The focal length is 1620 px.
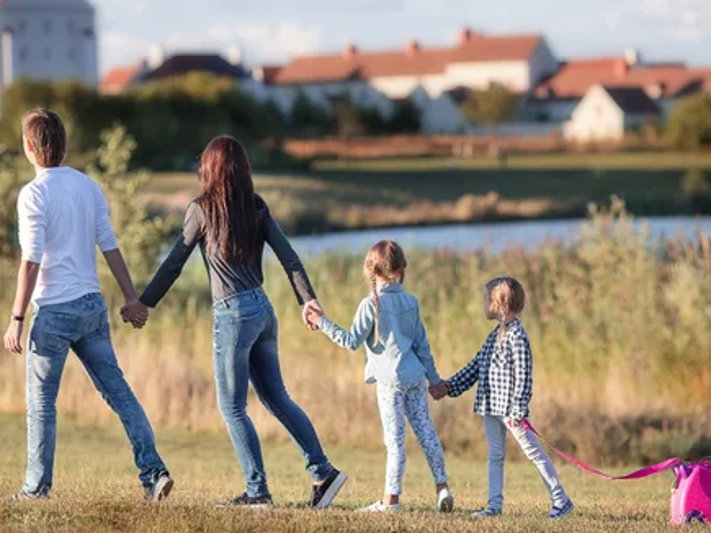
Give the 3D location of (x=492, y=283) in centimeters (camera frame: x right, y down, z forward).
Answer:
(74, 9, 872)

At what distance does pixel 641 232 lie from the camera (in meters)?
19.4

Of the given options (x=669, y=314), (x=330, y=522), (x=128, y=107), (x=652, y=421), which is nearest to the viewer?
(x=330, y=522)

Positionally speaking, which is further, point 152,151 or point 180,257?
point 152,151

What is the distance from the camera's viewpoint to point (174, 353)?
715 inches

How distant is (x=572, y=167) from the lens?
76.0 metres

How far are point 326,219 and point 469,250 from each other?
1047 inches

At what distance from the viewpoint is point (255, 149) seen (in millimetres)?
73134

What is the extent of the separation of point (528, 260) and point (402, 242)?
14726 millimetres

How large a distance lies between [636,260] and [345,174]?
167ft

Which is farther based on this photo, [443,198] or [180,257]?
[443,198]

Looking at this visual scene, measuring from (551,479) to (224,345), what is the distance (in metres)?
1.91

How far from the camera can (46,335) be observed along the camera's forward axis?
8328 millimetres

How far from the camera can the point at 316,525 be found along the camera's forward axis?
25.3 feet

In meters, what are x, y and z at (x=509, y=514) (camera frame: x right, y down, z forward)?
(0.84, 1.36, 8.93)

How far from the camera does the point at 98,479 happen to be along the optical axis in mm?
10707

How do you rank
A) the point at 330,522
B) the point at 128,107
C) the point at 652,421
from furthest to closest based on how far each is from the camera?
the point at 128,107 → the point at 652,421 → the point at 330,522

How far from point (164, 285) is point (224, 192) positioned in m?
0.67

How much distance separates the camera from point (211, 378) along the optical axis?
688 inches

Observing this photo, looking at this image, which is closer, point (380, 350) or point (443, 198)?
point (380, 350)

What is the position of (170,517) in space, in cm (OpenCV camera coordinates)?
(-88, 119, 773)

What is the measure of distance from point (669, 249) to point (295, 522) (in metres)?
13.6

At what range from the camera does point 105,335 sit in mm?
8572
